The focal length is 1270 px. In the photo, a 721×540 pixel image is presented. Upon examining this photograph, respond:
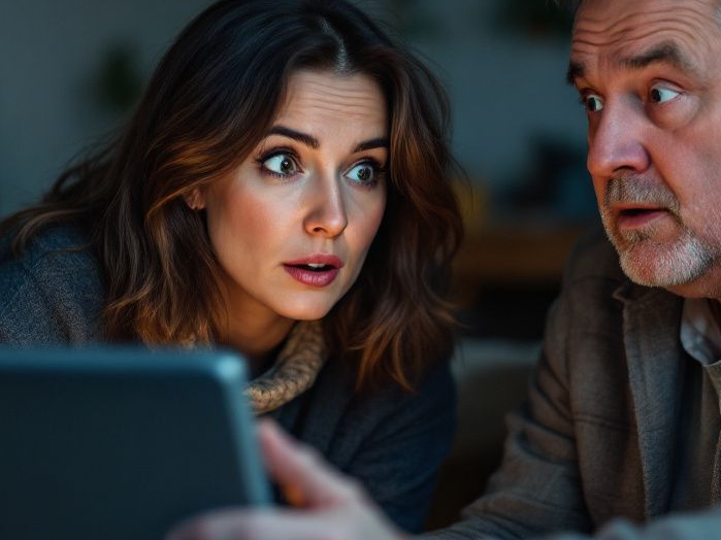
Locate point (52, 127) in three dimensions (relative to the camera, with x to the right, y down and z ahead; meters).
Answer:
(-1.02, -0.47, 4.24)

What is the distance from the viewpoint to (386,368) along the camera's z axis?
5.57 ft

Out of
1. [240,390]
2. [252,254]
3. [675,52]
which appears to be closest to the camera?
[240,390]

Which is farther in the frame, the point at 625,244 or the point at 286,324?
the point at 286,324

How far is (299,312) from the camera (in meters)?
1.53

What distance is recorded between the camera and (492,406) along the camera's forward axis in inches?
78.9

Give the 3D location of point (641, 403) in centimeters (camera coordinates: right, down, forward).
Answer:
(32, 15, 143)

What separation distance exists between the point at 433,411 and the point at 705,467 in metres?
0.42

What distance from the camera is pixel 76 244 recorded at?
5.32ft

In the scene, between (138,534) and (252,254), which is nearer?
(138,534)

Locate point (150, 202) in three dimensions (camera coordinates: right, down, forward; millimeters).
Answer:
(-267, -86, 1620)

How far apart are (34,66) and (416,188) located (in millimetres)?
2781

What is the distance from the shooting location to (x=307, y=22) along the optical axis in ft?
5.24

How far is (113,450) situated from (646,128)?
0.77 metres

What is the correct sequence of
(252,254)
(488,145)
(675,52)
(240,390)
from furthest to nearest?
1. (488,145)
2. (252,254)
3. (675,52)
4. (240,390)

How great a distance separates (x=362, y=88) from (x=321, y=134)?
0.33ft

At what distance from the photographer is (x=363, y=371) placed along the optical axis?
5.52 ft

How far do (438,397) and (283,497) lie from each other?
0.82 ft

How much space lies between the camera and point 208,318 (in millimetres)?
1635

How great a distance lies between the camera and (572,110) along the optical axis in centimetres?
493

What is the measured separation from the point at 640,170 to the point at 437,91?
1.35 feet

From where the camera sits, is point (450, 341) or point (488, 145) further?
point (488, 145)

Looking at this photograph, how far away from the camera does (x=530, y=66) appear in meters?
4.98
